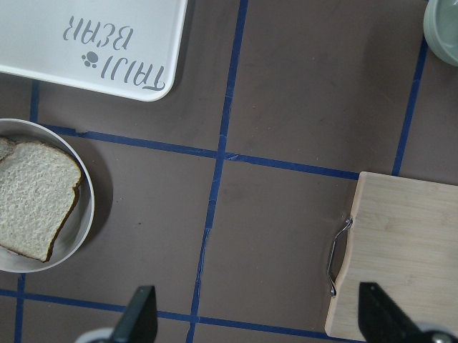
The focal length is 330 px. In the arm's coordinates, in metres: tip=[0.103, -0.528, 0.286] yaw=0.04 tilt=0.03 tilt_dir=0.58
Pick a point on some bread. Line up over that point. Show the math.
Bread: pixel (40, 178)
Going straight down, the gripper lands at: (234, 194)
Offset right in the picture ≈ -0.238 m
Offset up in the picture ≈ 0.033 m
Picture right, in the arm's axes = (cos(yaw), sin(yaw)) = (cos(0.04), sin(0.04)) = (0.999, 0.040)
Picture up, in the arm's axes = (-sin(yaw), cos(yaw)) = (-0.040, 0.999)
Move = offset right * picture right + offset up * picture up = -0.238 * (0.999, 0.040) + 0.033 * (-0.040, 0.999) = (-0.239, 0.023) m
New position = tip + move = (0.103, -0.528) + (-0.239, 0.023) = (-0.136, -0.505) m
Distance to move = sqrt((-0.239)^2 + 0.023^2) = 0.240 m
Lined up already (within 0.02 m)? 0.240 >= 0.02, so no
